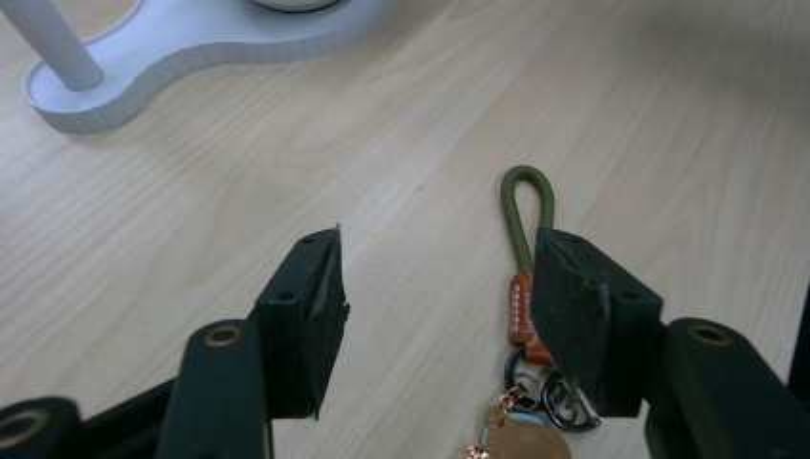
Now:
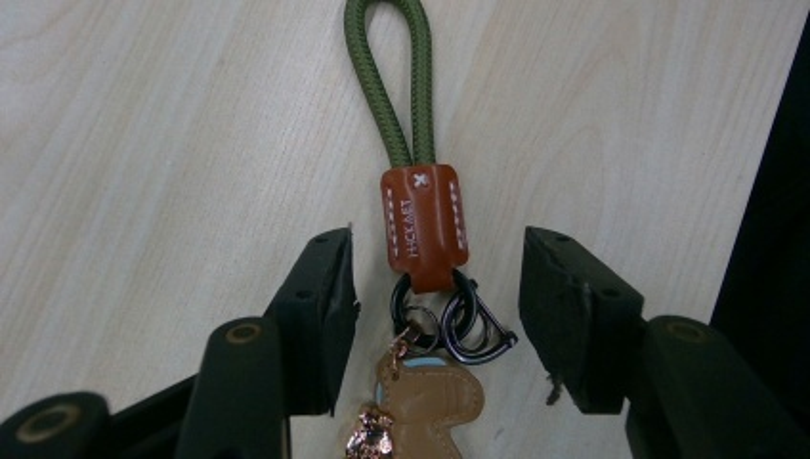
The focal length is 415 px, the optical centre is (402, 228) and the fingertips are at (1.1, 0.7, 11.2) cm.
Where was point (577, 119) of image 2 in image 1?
[650, 278]
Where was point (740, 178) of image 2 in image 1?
[780, 351]
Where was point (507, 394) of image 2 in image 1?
out of view
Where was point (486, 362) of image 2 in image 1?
[575, 432]
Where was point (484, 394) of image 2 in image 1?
[571, 457]
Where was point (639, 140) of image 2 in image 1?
[696, 302]
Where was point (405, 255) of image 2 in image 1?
[523, 331]
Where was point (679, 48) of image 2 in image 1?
[722, 251]
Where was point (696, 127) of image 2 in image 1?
[739, 305]
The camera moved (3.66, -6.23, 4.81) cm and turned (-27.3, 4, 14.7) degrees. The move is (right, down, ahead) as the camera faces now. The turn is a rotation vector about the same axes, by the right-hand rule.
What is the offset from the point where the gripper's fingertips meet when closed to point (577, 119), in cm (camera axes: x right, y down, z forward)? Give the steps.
Match in image 1: (650, 278)
Lens distortion: small
With the camera's turn undone = (650, 278) rotated by (27.3, -4, -14.7) degrees = (612, 10)
Parallax in y = 10 − 119 = -109 px
Pixels from centre = 10 − 228 = -218 px
Depth = (focal length × move down − pixels from centre × move ahead) / parallax = (415 × (-6.23) − (-218) × 4.81) / (-109) = (-2585.45 − (-1048.58)) / (-109) = -1536.87 / (-109) = 14.1 cm
Right of the camera = (x − centre x) × depth / focal length = (577 − 402) × 14.1 / 415 = 5.9 cm
Down from the camera = (y − centre y) × depth / focal length = (119 − 228) × 14.1 / 415 = -3.7 cm
From the fingertips = (right, down, depth) − fingertips = (5.9, -3.7, 14.1) − (1.1, 0.7, 11.2) = (4.8, -4.4, 2.9) cm
Between the fingers? no
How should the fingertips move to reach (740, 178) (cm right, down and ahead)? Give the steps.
Match in image 1: (780, 351)
Lens distortion: small
With the camera's turn undone = (780, 351) rotated by (27.3, -4, -14.7) degrees = (733, 56)
Parallax in y = 56 − 178 = -122 px
Pixels from centre = 56 − 228 = -172 px
Depth = (focal length × move down − pixels from centre × move ahead) / parallax = (415 × (-6.23) − (-172) × 4.81) / (-122) = (-2585.45 − (-827.32)) / (-122) = -1758.13 / (-122) = 14.4 cm
Right of the camera ≈ 11.9 cm
Down from the camera ≈ -1.7 cm
From the fingertips = (right, down, depth) − fingertips = (11.9, -1.7, 14.4) − (1.1, 0.7, 11.2) = (10.8, -2.4, 3.2) cm
Between the fingers? no
